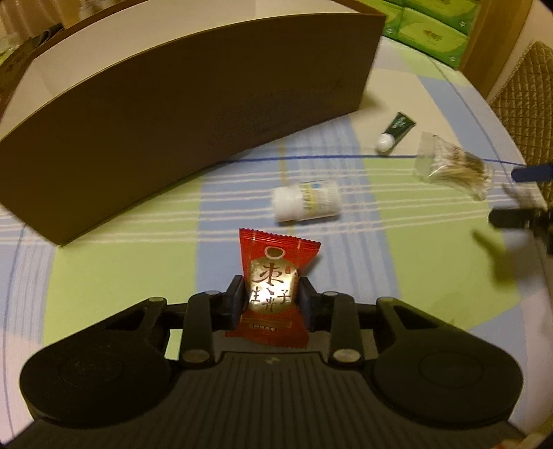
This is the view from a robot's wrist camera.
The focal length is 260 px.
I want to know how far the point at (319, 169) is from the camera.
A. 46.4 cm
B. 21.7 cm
B
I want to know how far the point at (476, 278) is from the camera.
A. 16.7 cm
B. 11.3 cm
A
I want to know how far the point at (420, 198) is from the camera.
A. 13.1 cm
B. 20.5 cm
B
